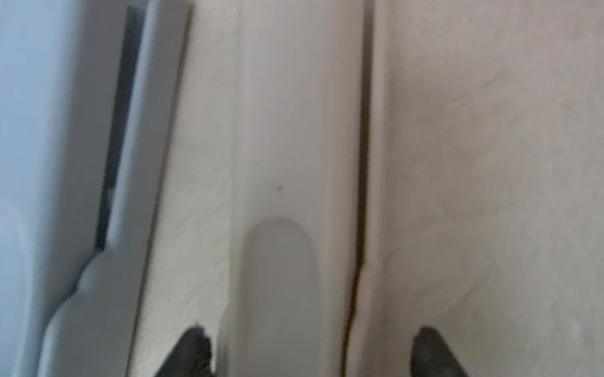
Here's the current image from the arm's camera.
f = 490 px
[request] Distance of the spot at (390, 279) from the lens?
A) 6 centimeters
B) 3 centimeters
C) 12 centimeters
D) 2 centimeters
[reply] C) 12 centimeters
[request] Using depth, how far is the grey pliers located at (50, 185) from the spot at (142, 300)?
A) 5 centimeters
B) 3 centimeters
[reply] A) 5 centimeters
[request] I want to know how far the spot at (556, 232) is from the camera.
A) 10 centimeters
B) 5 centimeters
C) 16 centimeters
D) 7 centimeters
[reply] A) 10 centimeters
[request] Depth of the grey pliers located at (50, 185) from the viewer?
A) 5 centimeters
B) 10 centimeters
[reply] B) 10 centimeters
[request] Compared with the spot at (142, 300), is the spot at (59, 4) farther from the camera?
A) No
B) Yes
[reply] A) No
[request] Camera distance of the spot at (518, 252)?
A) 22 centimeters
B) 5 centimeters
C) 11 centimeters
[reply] C) 11 centimeters
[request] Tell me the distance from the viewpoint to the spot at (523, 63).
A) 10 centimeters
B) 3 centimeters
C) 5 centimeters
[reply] A) 10 centimeters
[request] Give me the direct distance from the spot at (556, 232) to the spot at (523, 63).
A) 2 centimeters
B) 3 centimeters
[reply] B) 3 centimeters
